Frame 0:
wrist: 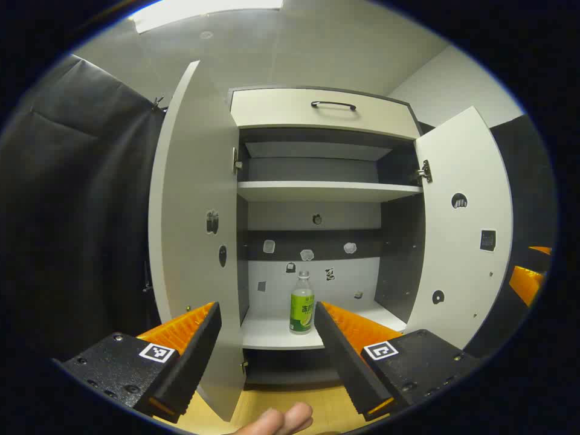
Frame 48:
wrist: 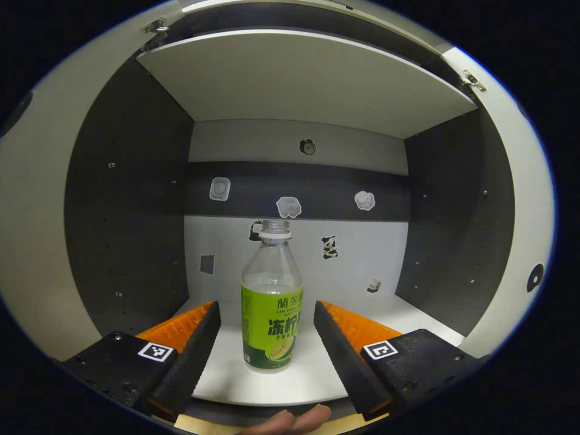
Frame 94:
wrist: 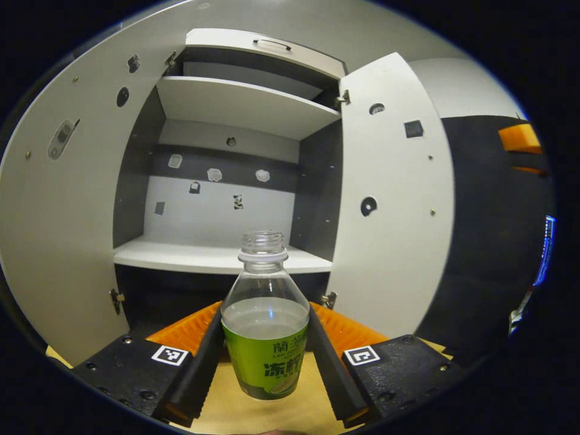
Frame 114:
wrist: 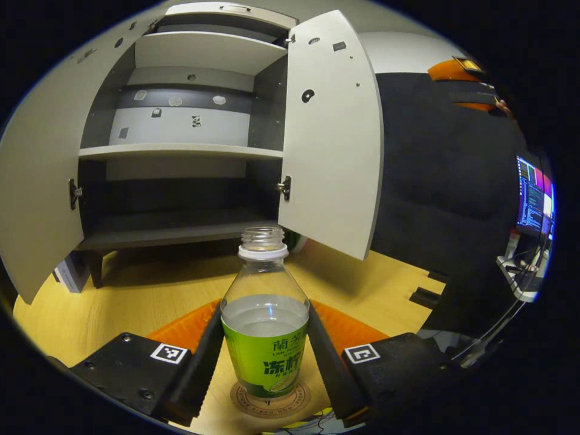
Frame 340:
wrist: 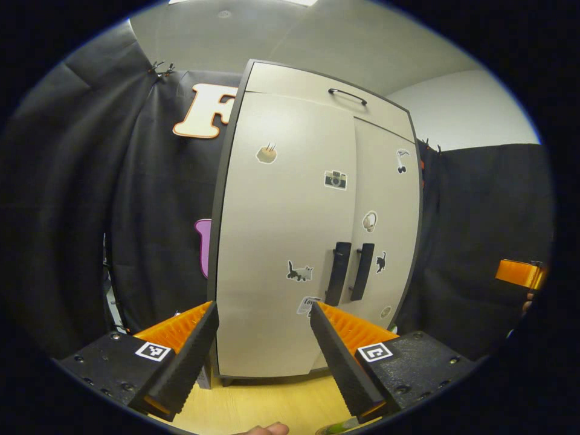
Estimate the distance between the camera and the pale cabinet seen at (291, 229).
13.4 inches
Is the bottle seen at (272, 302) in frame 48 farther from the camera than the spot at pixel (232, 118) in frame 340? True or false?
false
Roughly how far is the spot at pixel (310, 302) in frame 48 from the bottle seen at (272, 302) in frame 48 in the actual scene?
9.8 inches
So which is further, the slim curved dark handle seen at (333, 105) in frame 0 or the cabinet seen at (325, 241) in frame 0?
the cabinet
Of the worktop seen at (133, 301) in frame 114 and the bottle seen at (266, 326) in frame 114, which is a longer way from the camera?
the worktop
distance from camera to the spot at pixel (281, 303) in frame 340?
13.3 inches
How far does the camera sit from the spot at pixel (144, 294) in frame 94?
15.5 inches
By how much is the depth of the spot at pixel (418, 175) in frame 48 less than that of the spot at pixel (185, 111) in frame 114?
4.7 inches
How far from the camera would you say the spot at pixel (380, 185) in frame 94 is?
12.6 inches
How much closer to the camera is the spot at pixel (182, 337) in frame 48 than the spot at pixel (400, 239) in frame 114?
39.6 inches
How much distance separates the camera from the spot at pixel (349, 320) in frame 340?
4.4 inches
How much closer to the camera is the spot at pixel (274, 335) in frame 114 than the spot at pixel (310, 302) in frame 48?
10.6 inches
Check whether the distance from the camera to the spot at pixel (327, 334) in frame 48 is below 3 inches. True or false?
false
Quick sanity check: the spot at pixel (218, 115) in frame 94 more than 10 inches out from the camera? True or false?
true
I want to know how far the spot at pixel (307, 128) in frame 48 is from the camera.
13.5 inches
